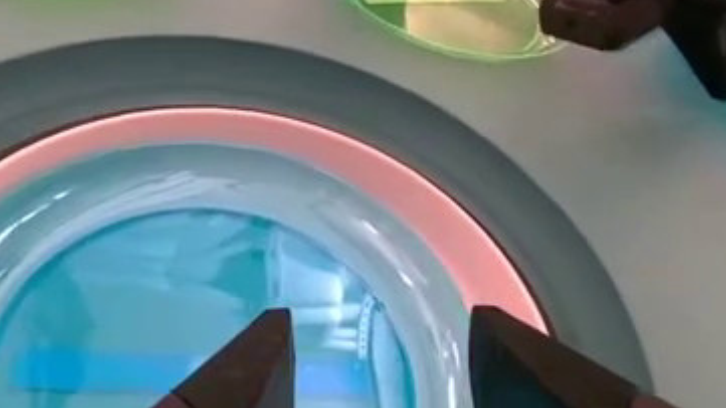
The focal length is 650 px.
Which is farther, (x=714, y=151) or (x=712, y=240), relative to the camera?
(x=714, y=151)

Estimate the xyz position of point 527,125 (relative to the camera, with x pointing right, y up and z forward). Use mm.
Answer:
(81, 38, 333)

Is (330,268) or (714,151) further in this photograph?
(714,151)

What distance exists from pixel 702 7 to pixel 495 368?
10.62 inches

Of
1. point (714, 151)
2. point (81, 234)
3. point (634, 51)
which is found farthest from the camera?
point (634, 51)

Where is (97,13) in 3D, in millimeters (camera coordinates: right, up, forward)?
(-129, 93, 313)

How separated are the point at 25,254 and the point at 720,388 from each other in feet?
0.805

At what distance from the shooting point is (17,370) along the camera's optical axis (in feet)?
0.541

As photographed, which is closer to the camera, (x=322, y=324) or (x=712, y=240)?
(x=322, y=324)

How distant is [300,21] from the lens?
0.349 meters

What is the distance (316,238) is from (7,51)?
17.4 cm

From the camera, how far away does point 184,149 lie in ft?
0.699

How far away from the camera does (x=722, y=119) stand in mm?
381

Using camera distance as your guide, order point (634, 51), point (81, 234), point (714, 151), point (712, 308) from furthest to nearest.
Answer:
point (634, 51) → point (714, 151) → point (712, 308) → point (81, 234)

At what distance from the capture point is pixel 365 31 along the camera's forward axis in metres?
0.357

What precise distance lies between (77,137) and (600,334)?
0.182 metres

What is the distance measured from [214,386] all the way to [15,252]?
0.134 meters

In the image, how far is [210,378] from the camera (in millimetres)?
76

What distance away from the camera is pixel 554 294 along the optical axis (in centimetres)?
23.3

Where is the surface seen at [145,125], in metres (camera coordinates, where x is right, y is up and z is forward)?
(-0.071, 0.025, 0.209)

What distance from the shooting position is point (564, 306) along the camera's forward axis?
230mm

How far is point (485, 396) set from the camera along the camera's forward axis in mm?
95

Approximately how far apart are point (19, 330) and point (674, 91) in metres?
0.362
